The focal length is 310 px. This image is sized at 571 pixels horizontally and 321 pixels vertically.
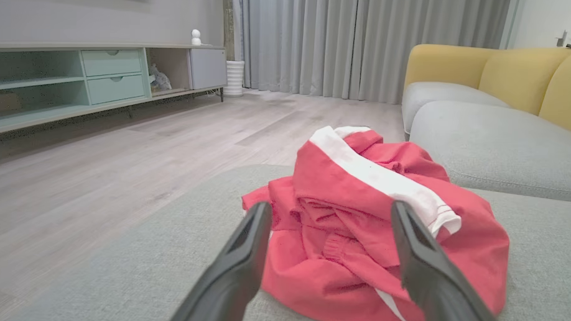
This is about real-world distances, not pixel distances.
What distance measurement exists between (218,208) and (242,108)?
2.456 m

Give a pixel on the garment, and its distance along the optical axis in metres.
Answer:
[366, 229], 0.217 metres

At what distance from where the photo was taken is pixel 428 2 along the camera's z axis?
309.4 centimetres

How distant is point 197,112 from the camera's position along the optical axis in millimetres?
2535

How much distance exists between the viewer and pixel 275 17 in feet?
12.029

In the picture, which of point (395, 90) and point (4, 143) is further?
point (395, 90)

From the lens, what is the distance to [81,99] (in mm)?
1810

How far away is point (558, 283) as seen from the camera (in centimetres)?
21.9

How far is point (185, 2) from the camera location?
2894mm

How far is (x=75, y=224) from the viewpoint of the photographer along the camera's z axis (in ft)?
3.337

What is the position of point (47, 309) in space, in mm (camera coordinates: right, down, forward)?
(-180, 114, 241)

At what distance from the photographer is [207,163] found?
4.966 ft

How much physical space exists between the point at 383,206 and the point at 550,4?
280.7 cm

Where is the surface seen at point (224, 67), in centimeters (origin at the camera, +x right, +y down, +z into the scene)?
(-53.1, -82.9, 291.8)

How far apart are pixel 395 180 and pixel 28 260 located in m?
1.015

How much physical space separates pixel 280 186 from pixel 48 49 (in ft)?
6.119

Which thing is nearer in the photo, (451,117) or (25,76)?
(451,117)
